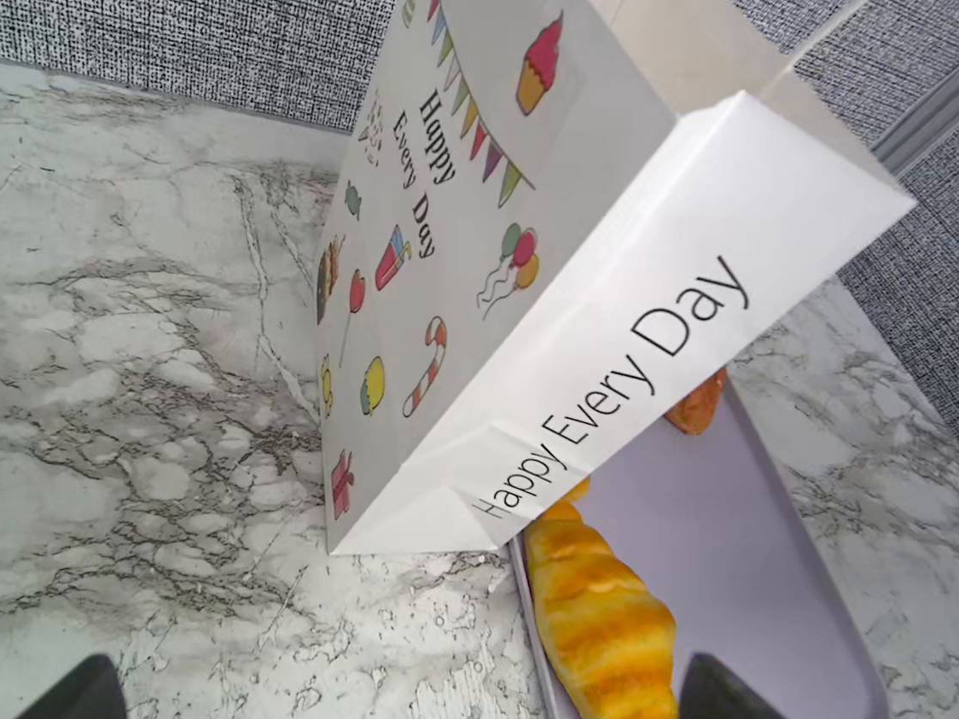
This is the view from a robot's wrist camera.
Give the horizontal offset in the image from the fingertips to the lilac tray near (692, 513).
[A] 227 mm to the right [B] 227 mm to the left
[A]
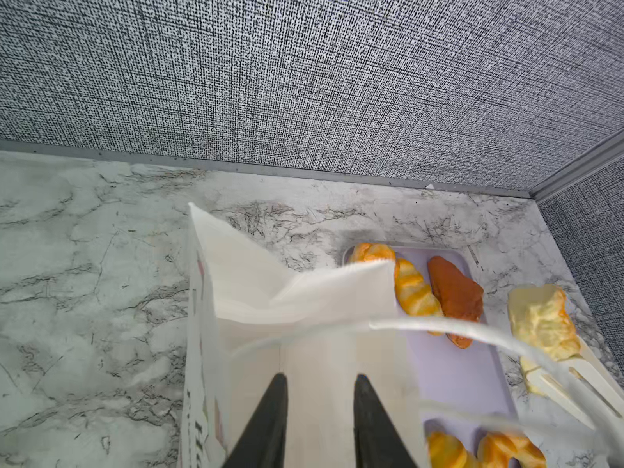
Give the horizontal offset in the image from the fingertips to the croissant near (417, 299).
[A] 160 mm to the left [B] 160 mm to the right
[B]
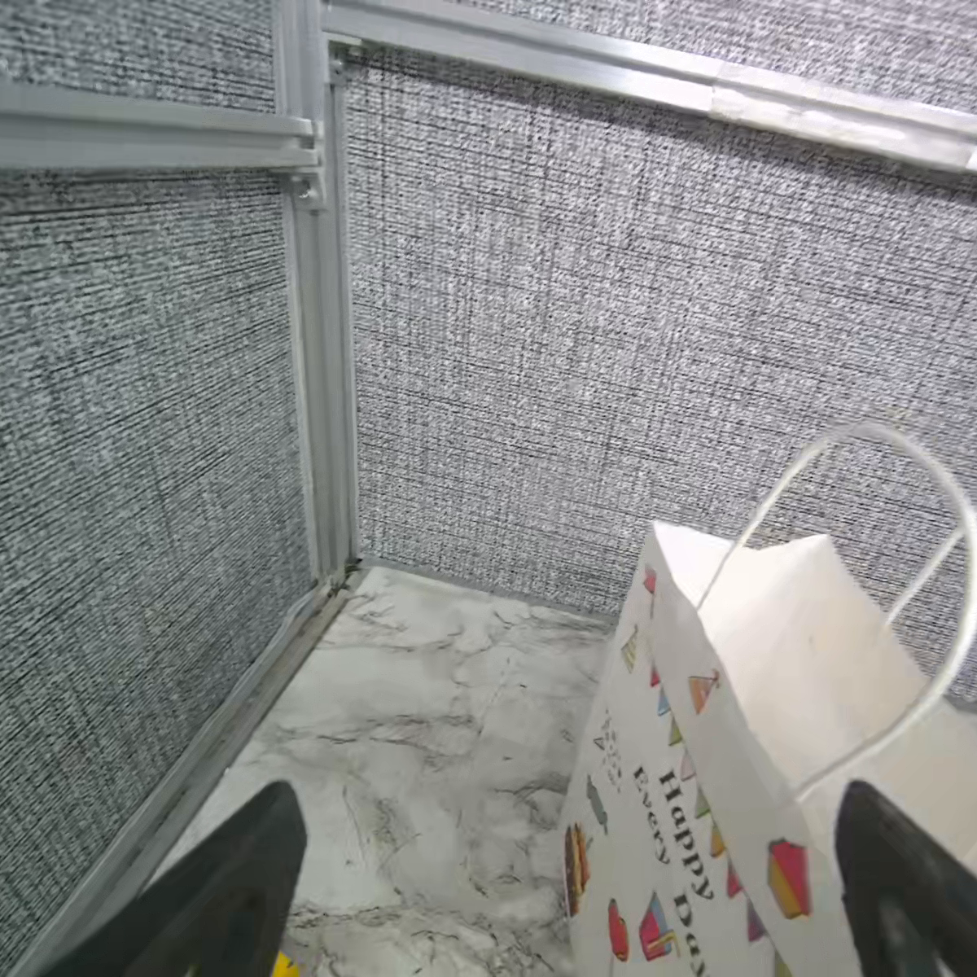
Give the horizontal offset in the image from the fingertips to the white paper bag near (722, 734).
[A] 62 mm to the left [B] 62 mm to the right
[B]
